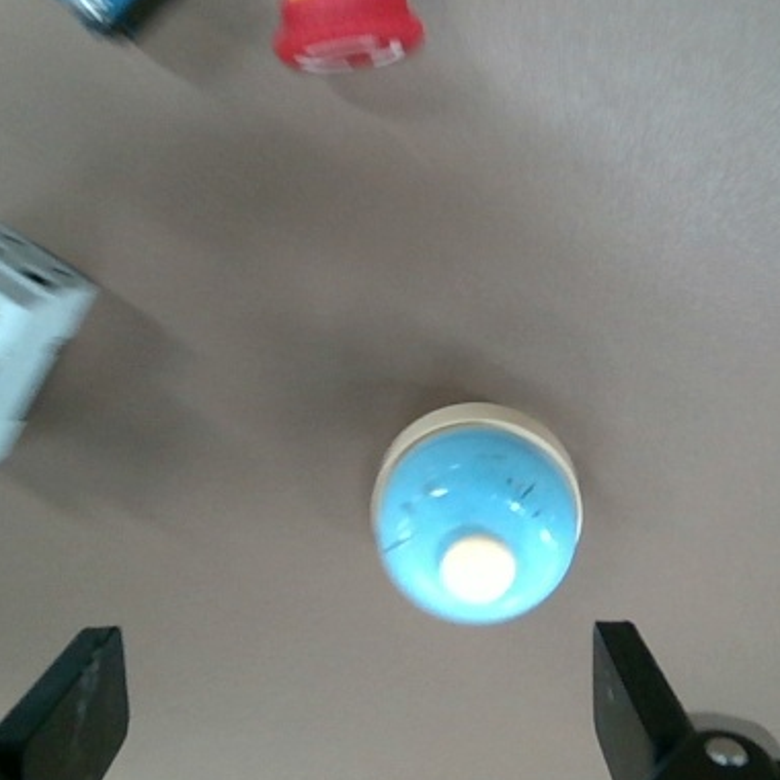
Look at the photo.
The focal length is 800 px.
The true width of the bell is 6.0 cm.
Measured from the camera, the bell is 21.5 cm away.
